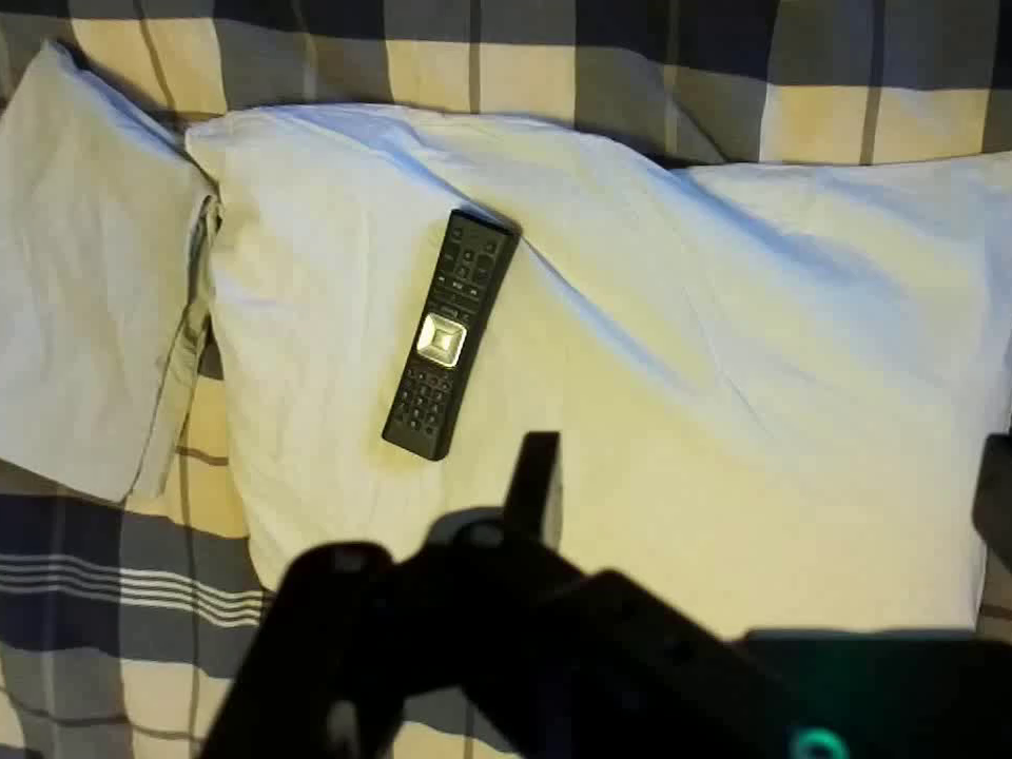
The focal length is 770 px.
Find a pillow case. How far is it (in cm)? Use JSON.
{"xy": [54, 274], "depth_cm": 71.9}
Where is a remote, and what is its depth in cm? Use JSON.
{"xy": [449, 337], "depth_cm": 56.4}
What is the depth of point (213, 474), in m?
0.729
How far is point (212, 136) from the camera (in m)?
0.628
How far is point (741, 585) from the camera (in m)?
0.549
